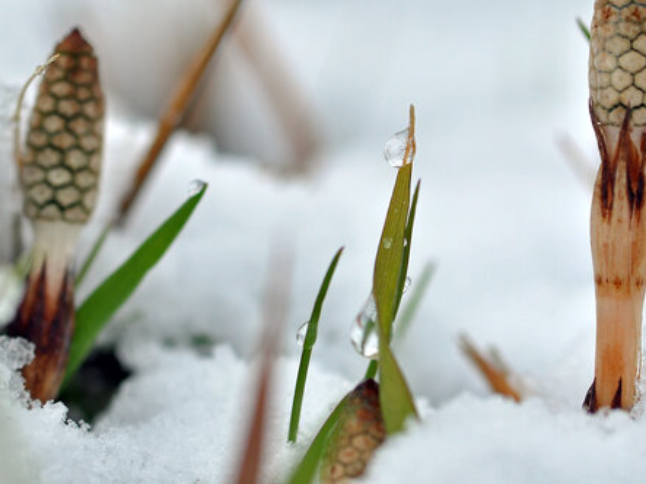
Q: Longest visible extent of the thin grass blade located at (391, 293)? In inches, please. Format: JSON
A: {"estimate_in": 1.6}
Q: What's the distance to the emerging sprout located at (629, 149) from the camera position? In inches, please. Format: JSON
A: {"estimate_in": 7.1}
